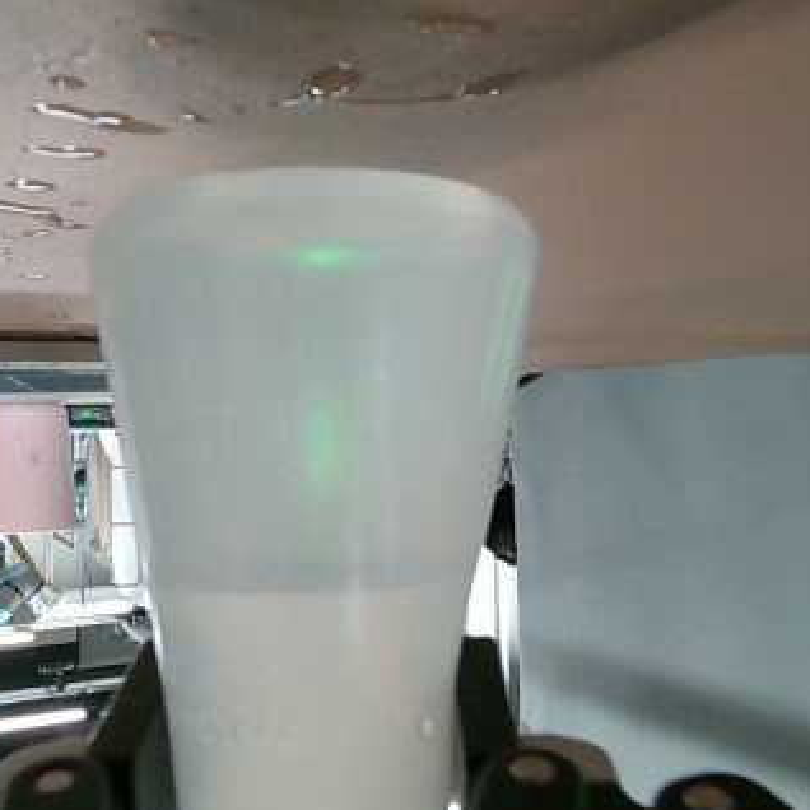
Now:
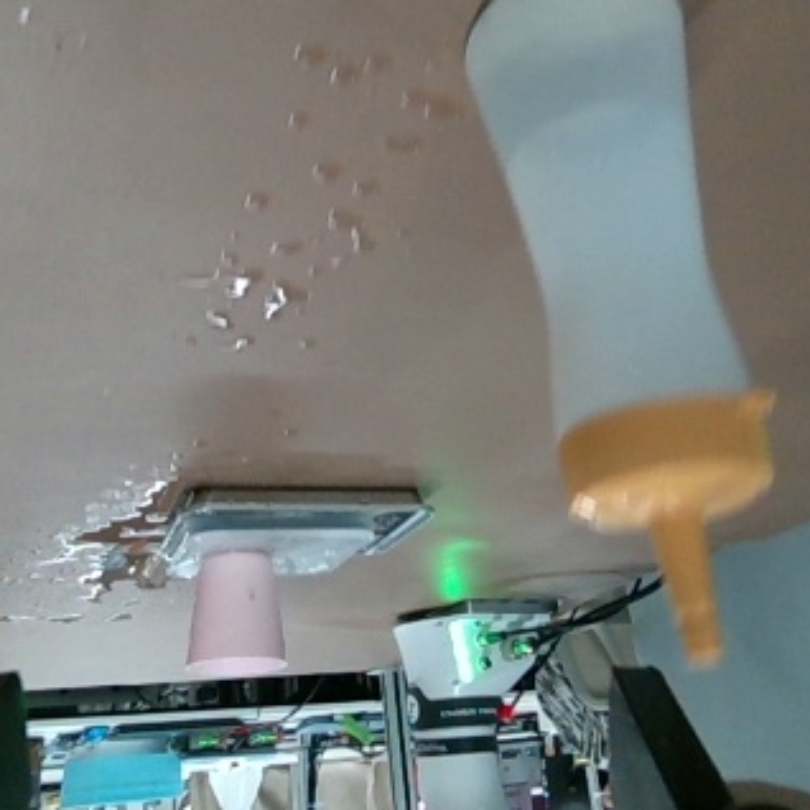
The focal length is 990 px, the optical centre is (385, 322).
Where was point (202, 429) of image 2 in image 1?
out of view
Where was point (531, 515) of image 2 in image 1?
hidden
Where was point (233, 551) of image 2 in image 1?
[13, 404]
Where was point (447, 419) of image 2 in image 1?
hidden
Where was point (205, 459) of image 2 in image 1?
out of view
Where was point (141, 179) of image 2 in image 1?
out of view
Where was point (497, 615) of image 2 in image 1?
hidden
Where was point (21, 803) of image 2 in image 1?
on the gripper
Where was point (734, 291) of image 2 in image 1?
[634, 263]
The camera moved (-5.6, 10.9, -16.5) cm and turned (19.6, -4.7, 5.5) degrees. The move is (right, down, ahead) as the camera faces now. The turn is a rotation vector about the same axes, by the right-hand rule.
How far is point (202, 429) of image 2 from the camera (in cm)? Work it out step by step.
Same point in image 1: out of view, so can't triangulate
Estimated depth ≈ 63.7 cm
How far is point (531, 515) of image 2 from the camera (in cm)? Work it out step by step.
Same point in image 1: hidden, so can't triangulate
Estimated depth ≈ 93.0 cm
